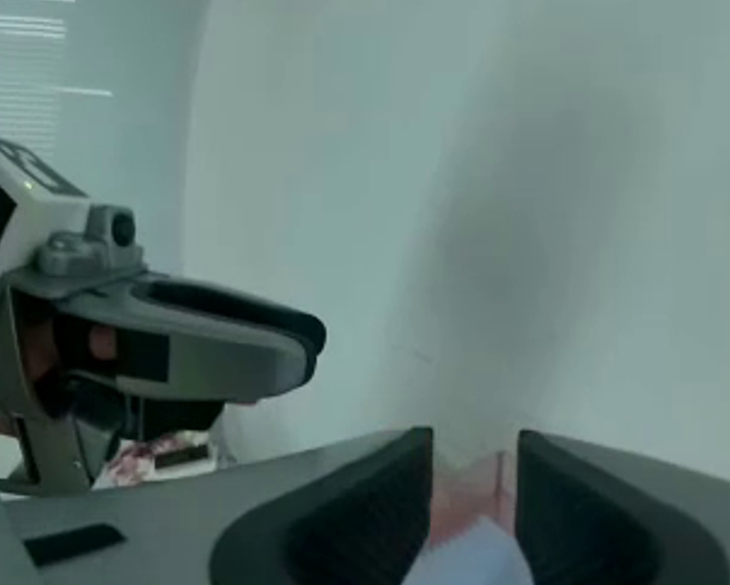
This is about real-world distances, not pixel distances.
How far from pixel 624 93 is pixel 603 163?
0.066m

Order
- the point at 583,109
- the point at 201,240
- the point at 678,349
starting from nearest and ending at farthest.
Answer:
the point at 678,349 < the point at 583,109 < the point at 201,240

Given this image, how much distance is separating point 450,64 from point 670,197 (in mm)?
296

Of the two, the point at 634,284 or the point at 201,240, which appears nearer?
the point at 634,284

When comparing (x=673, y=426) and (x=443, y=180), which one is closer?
(x=673, y=426)

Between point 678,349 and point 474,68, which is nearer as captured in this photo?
point 678,349

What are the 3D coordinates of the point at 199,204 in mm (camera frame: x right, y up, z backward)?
(-512, 256, -1107)

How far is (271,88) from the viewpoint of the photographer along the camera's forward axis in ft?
2.393

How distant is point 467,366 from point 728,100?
367 millimetres

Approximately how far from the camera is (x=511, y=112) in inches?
12.87

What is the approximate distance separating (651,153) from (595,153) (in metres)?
0.052

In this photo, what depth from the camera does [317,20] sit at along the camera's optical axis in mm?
595

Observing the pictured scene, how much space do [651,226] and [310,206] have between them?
0.536 meters

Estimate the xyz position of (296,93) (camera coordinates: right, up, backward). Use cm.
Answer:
(-14.7, 37.4, -65.8)

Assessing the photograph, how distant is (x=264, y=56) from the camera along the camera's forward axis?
29.85 inches

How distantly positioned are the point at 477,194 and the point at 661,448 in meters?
0.307

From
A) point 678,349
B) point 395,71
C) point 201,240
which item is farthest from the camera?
point 201,240

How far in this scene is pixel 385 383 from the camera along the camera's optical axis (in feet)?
1.713

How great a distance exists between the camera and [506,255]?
1.155 feet

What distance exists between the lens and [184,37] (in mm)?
1025

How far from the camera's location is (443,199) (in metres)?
0.406

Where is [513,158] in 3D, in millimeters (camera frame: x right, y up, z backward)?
(146, 137, -332)

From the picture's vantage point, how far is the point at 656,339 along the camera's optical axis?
22.8 cm
